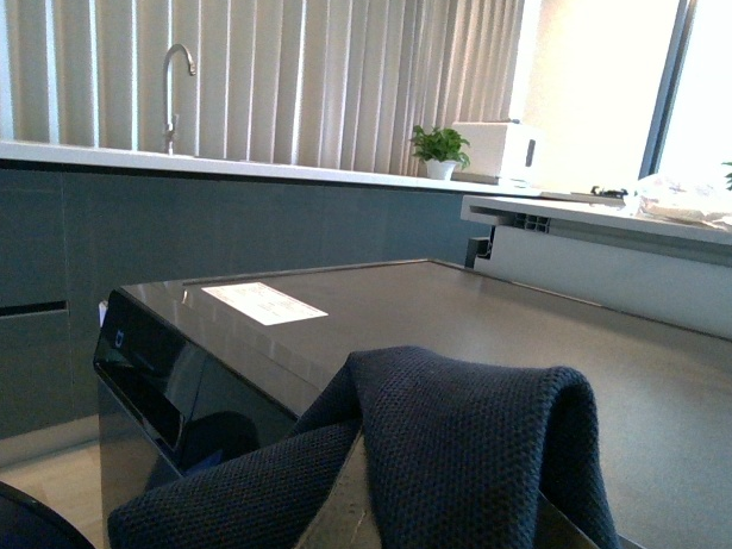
Give me the range from the camera to pixel (211, 149). The depth is 159.5 centimetres.
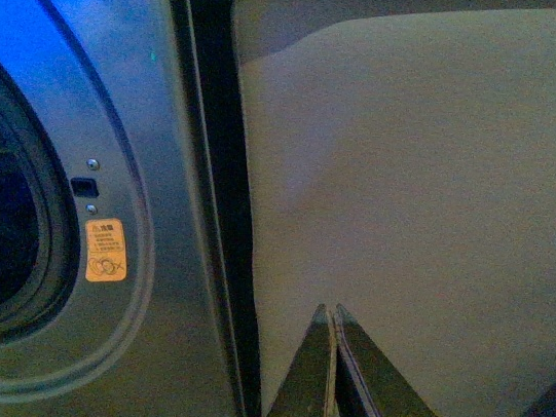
Give me the range from the camera to pixel (386, 166). The depth is 27.4 centimetres.
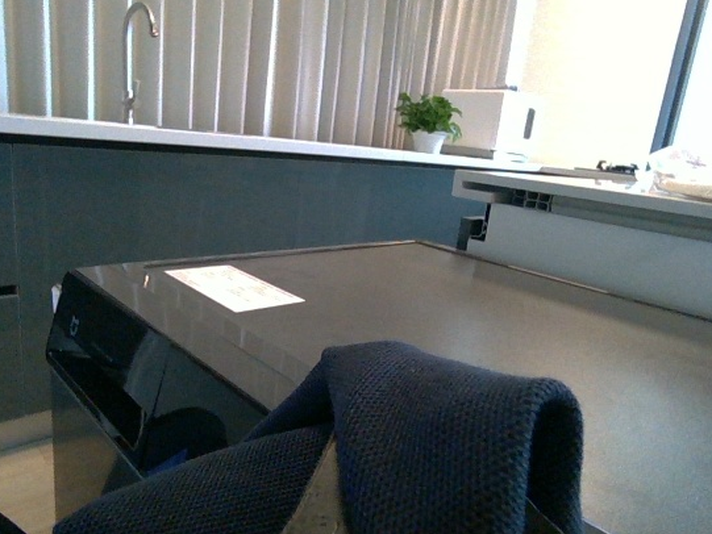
Give me the range from the camera to pixel (611, 501). The depth is 21.7 centimetres.
